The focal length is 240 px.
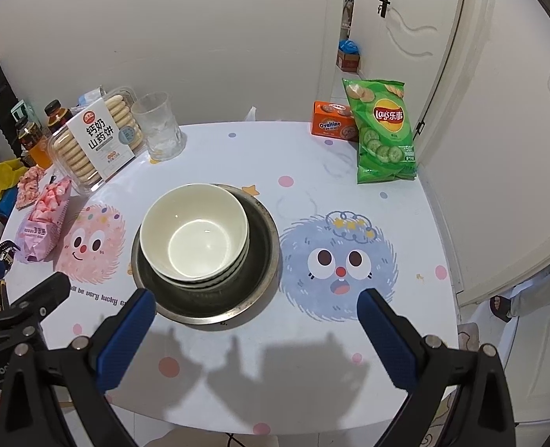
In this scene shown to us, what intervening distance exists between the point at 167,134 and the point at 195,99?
29.35 inches

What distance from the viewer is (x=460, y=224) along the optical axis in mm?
1023

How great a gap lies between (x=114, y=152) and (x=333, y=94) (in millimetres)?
2021

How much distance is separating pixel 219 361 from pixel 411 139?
461 mm

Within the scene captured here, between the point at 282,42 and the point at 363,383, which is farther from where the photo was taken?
the point at 282,42

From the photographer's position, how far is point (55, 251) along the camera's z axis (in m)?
0.311

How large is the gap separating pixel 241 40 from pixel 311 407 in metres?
1.098

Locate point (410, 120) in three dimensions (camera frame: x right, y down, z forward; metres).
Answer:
(0.909, -0.668, 1.305)

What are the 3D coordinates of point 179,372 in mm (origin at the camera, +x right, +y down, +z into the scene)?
(-116, 189, 244)

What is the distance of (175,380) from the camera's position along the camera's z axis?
0.238m

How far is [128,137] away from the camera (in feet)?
1.303

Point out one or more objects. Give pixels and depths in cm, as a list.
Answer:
- round stainless-steel basin (261,266): 28.4 cm
- orange Ovaltine box (331,124): 43.1 cm

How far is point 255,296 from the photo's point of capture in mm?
250

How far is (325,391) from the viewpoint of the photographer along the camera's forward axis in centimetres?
24.1

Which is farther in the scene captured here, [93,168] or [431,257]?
[93,168]

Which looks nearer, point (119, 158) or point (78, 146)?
point (78, 146)

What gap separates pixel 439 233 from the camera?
1.168 ft

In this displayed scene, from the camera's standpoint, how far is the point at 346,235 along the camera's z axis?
1.148 feet
